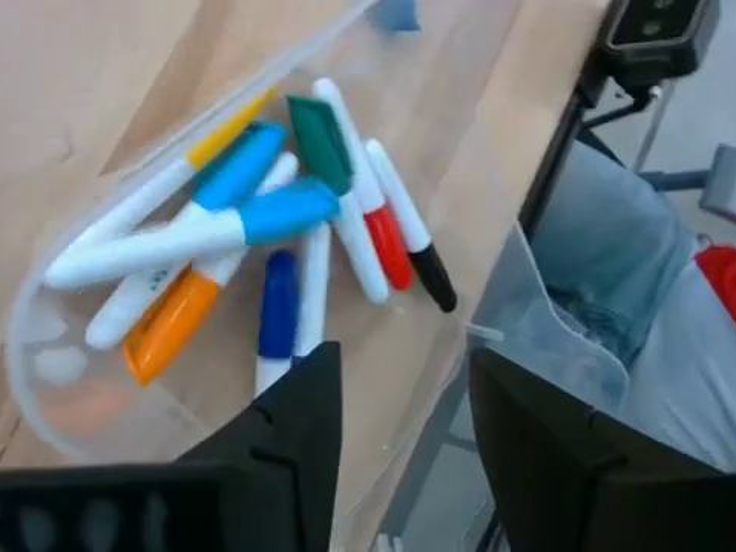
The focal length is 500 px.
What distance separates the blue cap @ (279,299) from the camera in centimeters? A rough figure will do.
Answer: Roughly 17 cm from the viewpoint.
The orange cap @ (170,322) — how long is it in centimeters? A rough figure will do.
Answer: Looks like 3 cm.
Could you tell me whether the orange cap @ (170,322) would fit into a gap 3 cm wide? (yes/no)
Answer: yes
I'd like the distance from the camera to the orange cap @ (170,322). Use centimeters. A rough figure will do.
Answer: It's about 15 cm away.
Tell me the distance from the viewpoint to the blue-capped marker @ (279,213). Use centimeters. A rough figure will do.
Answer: About 15 cm.
